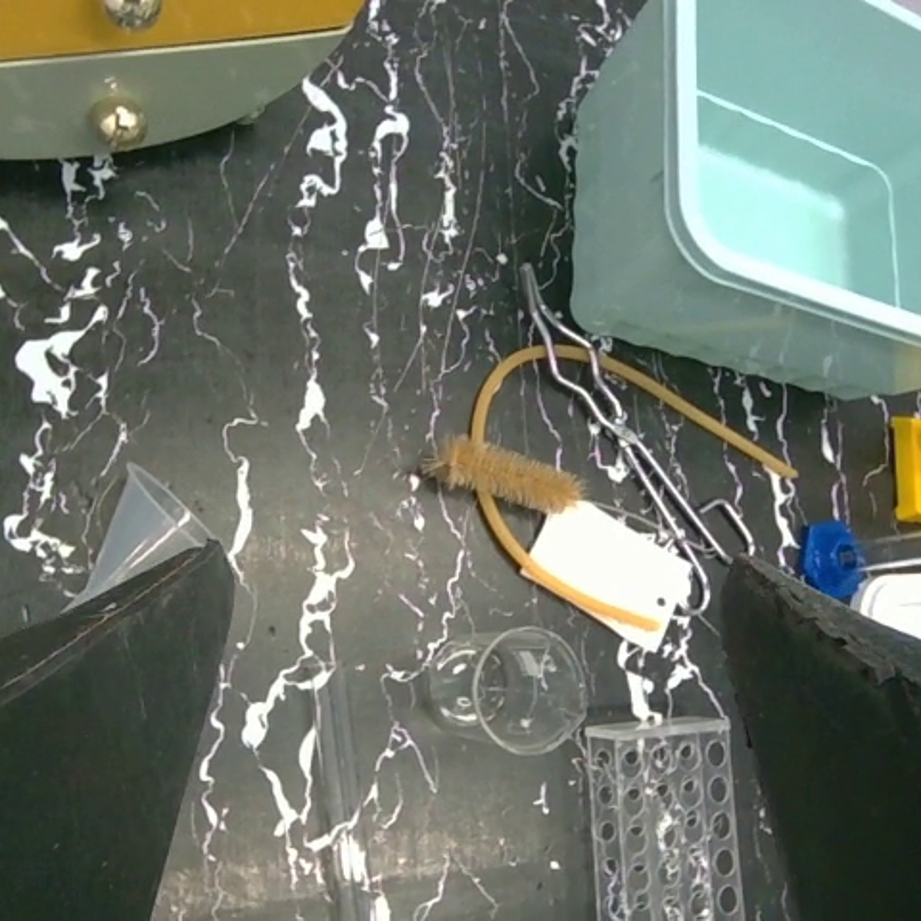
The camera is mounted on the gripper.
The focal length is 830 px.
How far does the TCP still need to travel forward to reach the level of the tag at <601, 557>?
7.4 inches
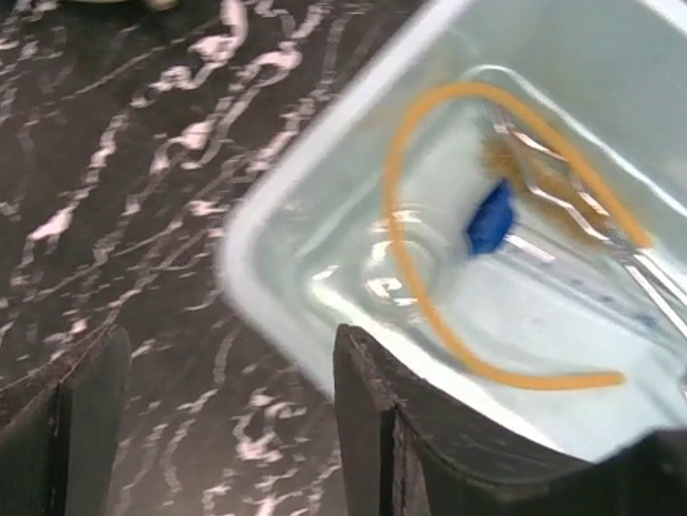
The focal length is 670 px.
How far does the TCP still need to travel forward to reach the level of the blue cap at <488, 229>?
6.3 inches
